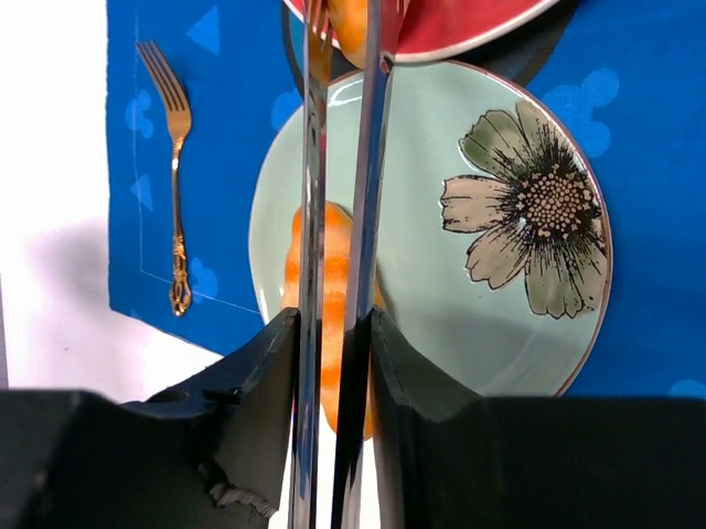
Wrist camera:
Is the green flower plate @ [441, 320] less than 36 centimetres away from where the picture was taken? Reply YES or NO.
YES
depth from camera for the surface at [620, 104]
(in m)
0.178 metres
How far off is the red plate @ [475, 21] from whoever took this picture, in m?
0.183 metres
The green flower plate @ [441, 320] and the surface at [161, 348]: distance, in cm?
26.3 centimetres
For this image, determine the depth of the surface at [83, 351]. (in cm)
45.0 centimetres
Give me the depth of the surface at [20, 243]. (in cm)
49.4 centimetres
